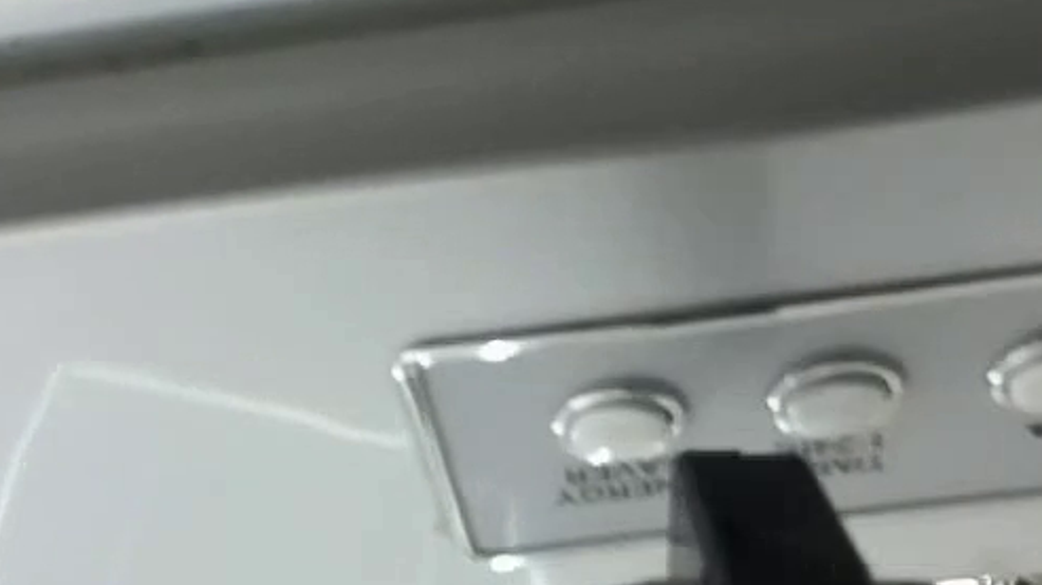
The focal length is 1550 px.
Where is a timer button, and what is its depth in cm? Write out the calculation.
Position in the image: (835, 395)
Endpoints: (771, 411), (902, 389)
Size in the image = √((902 − 771)² + (411 − 389)²) = 133 px
True size ≈ 1.5 cm
Depth = focal length × true size ÷ size in the image = 1550 × 1.5 ÷ 133 = 17.5 cm
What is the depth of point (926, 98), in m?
0.15
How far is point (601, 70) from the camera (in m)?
0.15
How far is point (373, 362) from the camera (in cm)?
17.7
